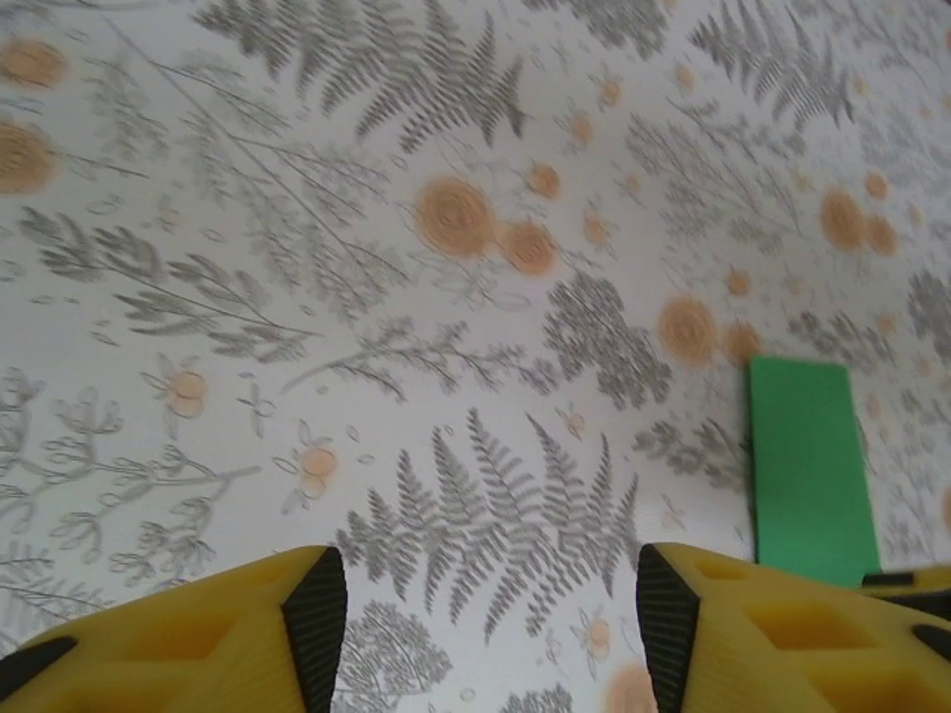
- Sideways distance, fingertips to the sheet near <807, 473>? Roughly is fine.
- About 19 cm right.
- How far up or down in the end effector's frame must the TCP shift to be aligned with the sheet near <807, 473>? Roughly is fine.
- Shift 14 cm down.
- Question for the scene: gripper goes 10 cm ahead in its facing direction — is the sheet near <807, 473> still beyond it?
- yep
